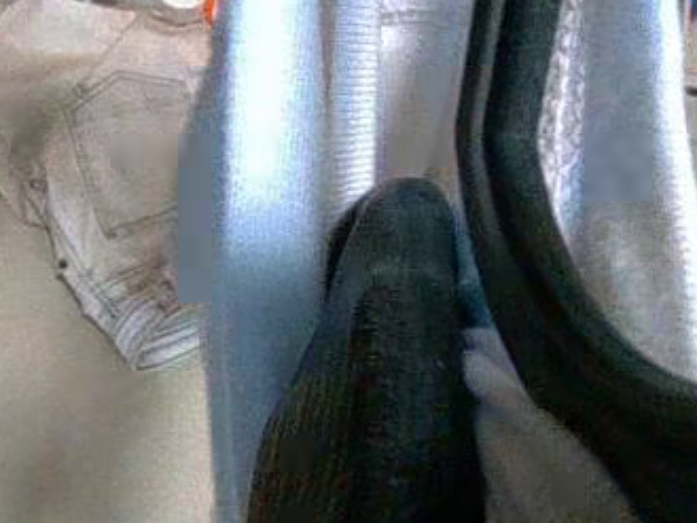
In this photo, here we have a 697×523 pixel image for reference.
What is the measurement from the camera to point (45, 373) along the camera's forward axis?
763mm

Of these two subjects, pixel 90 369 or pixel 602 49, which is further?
pixel 90 369

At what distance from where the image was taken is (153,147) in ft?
2.676

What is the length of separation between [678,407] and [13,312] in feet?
2.538

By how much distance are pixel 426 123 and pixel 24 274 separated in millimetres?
751

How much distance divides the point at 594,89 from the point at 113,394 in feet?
2.423

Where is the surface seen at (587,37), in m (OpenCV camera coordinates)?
(0.025, -0.023, 0.085)

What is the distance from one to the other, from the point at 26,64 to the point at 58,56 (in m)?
0.030

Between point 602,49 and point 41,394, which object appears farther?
point 41,394

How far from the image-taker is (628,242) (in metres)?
0.072

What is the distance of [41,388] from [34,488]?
0.081m

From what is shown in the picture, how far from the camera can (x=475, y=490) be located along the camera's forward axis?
0.066 m

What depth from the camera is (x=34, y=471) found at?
0.733 m

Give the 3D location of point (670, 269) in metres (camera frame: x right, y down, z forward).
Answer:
(0.026, 0.001, 0.070)

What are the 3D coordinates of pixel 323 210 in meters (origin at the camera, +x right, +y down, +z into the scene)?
(-0.003, -0.006, 0.102)

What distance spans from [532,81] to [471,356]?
0.032 meters

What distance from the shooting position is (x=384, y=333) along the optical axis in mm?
70

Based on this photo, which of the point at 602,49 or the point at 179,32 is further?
the point at 179,32

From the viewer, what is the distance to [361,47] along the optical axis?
104mm

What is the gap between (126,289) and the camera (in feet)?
2.451

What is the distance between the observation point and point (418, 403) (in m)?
0.066
